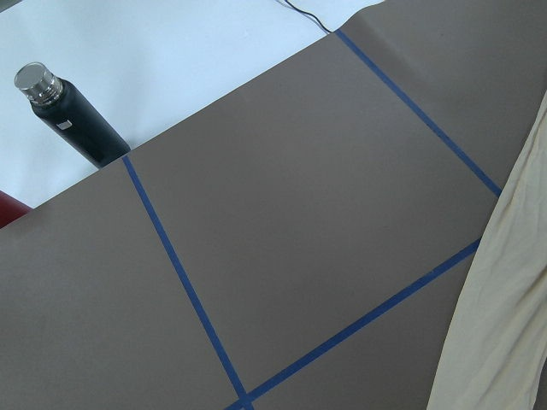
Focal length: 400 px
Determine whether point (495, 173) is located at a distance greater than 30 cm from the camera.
yes
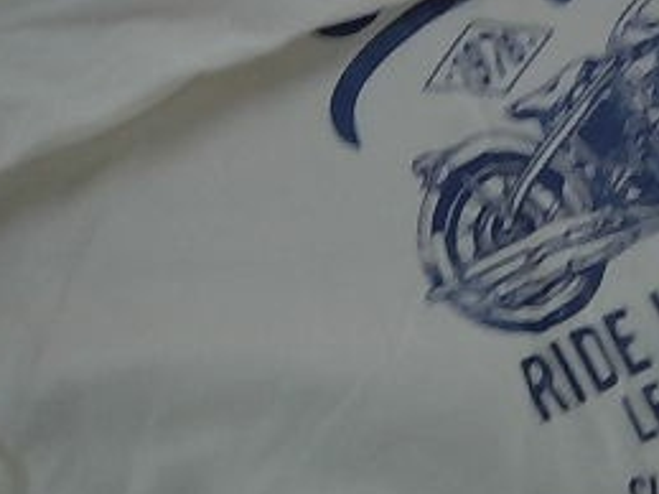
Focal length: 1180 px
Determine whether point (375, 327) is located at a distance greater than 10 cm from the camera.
yes
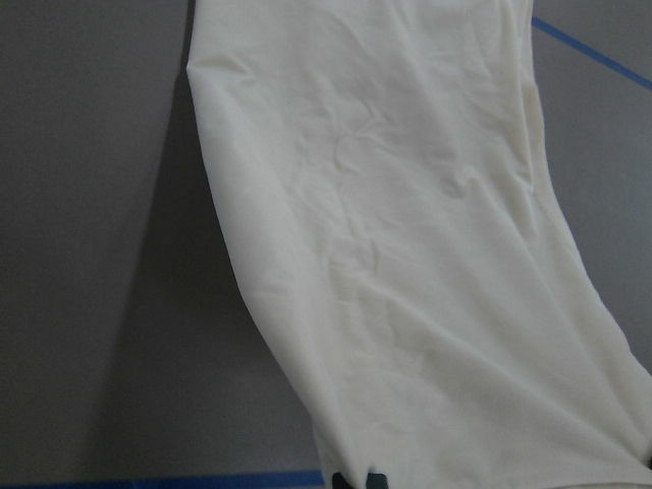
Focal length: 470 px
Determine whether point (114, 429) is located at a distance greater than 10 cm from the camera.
yes
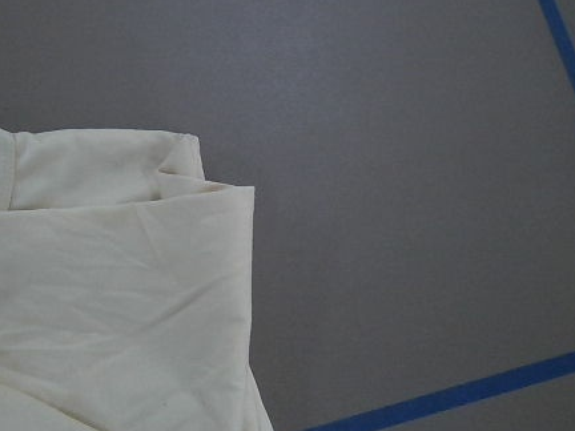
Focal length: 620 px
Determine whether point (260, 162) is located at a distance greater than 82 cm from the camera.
no
